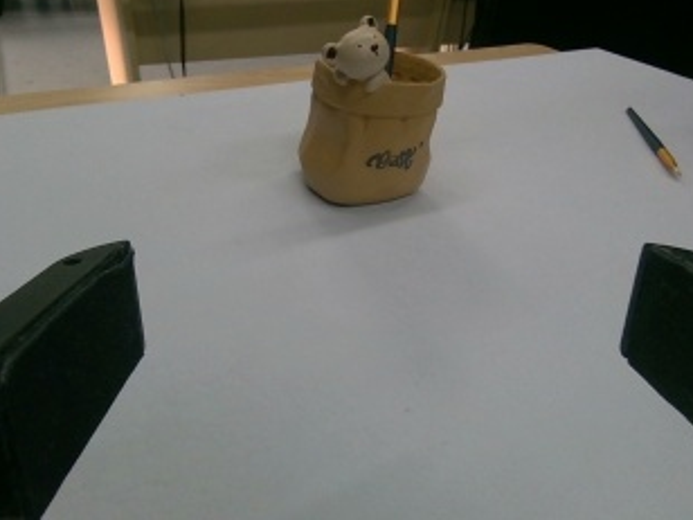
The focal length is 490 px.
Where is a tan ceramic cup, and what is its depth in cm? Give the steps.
Pixel: (365, 140)
Edge pixels: (310, 116), (429, 139)
Size in the image = √((429 − 310)² + (139 − 116)²) = 121 px
Physical size ≈ 7.3 cm
Depth = focal length × physical size ÷ size in the image = 490 × 7.3 ÷ 121 = 29.6 cm
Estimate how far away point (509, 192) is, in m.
0.34
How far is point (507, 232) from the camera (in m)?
0.30
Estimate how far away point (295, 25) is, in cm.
166.2
